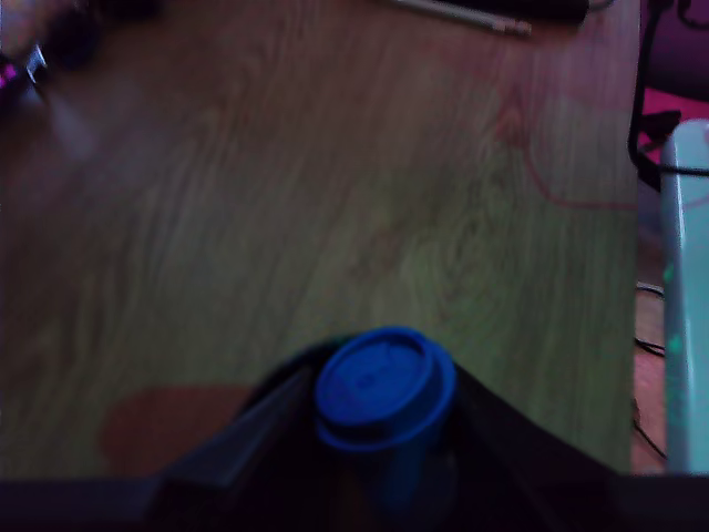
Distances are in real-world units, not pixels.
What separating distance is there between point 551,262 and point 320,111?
18.3 cm

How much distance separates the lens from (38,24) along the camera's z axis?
344 millimetres

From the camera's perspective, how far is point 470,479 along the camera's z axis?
0.334 ft

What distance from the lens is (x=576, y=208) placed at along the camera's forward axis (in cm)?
30.9

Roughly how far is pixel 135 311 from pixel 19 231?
0.090m

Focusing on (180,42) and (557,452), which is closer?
(557,452)

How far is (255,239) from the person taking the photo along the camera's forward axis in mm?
287

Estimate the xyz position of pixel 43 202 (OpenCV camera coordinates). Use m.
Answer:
(-0.184, -0.040, 0.294)

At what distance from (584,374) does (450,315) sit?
0.234 ft

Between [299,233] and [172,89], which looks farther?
[172,89]

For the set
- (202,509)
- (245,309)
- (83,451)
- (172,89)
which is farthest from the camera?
(172,89)

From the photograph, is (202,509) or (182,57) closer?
(202,509)

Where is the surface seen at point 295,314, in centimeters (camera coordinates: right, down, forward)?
(-3.3, 2.3, 26.2)

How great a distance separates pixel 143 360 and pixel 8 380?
0.062 metres

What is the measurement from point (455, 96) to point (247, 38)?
0.167 meters

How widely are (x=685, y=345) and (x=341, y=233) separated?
0.633ft

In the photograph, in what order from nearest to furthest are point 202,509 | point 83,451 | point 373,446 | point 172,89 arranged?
point 202,509 < point 373,446 < point 83,451 < point 172,89

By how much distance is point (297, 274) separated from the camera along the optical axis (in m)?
0.275

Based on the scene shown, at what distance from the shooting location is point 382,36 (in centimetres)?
39.6

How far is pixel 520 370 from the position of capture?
0.251m

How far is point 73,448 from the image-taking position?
0.222m

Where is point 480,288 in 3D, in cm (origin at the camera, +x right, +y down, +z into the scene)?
(6.7, 1.0, 27.5)

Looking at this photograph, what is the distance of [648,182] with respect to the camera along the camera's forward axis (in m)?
0.325
